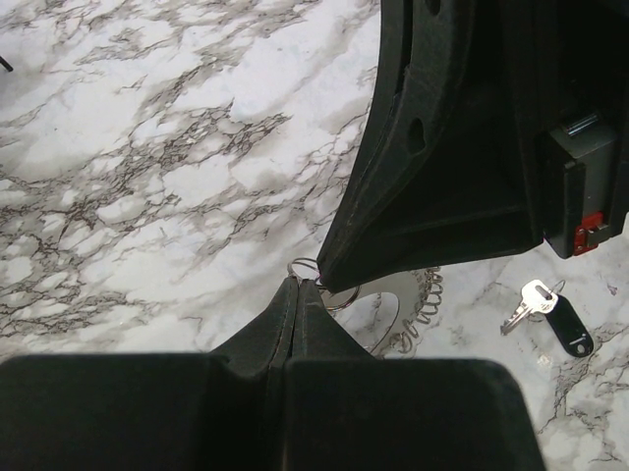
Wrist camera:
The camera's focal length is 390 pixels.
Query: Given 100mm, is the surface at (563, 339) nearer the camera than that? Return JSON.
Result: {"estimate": false}
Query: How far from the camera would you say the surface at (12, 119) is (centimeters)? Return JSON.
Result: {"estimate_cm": 35.0}
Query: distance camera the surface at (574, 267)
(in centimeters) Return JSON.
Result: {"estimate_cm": 30.3}
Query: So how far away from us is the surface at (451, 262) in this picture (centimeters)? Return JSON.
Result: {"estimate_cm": 14.2}
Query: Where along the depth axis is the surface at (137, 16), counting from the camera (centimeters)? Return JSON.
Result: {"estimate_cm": 39.4}
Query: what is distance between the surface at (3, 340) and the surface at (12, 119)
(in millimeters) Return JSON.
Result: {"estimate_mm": 203}
